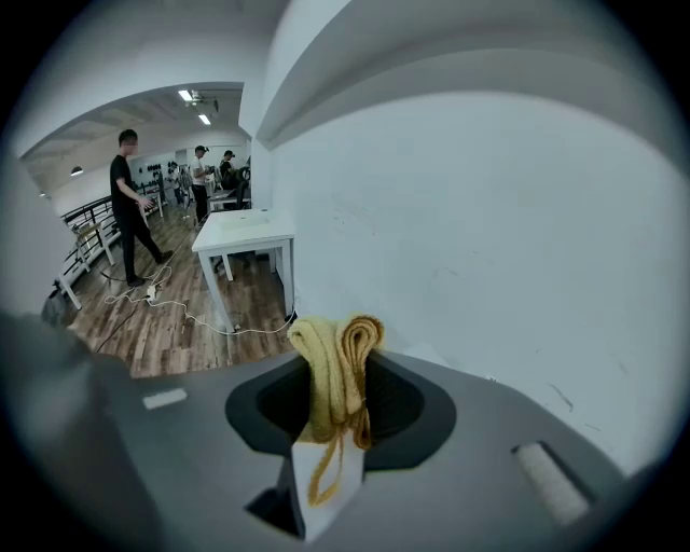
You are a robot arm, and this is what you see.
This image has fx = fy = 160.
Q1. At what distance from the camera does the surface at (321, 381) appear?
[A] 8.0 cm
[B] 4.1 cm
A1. A

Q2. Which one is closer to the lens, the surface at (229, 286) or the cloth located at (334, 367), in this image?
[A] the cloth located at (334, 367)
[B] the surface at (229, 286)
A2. A

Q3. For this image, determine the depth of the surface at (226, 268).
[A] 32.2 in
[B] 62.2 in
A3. B

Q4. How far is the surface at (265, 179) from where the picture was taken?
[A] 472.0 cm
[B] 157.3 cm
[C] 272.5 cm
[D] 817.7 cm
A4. B

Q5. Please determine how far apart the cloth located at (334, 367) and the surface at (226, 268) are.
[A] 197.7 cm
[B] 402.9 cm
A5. A

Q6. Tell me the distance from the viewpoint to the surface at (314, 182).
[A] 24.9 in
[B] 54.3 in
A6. A

